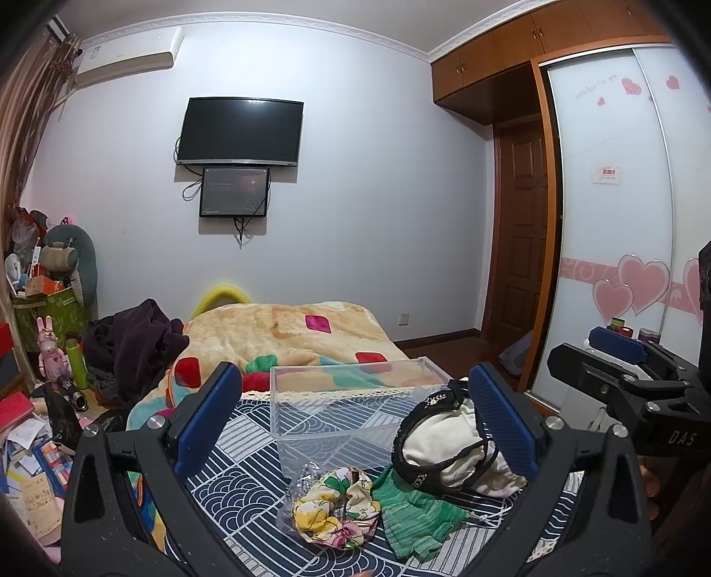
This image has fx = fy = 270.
Range to the point at (297, 61)? [centimeters] Format: JSON
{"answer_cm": 133}

Could you estimate how much farther the point at (461, 161) is from the camera than the point at (151, 284)? [centimeters] Format: JSON
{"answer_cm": 73}

whether the point at (481, 357) is farther from the viewer than the point at (312, 187)
Format: JSON
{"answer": true}

From this vantage point, how far off is the point at (530, 209)? [centimeters] Format: JSON
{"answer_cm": 178}

The point at (514, 246) — depth? [centimeters] Format: JSON
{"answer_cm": 198}

need distance the point at (151, 284) to the point at (530, 209)
[centimeters] Format: JSON
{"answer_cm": 270}

